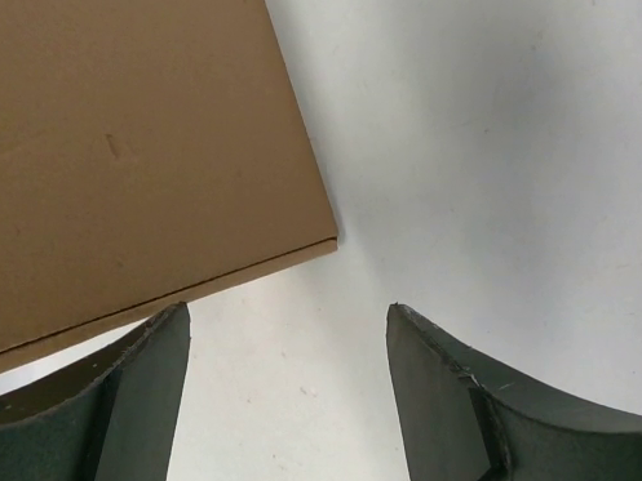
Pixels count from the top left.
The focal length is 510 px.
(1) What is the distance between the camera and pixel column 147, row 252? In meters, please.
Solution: Around 0.154 meters.
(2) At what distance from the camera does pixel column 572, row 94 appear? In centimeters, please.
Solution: It's roughly 17.7 centimeters from the lens.
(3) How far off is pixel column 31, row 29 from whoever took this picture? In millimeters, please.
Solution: The depth is 141 millimeters.
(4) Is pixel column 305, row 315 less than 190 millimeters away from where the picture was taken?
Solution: no
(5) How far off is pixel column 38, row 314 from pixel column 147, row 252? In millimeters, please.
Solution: 38 millimeters or so.
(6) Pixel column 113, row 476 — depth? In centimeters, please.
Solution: Roughly 8.4 centimeters.
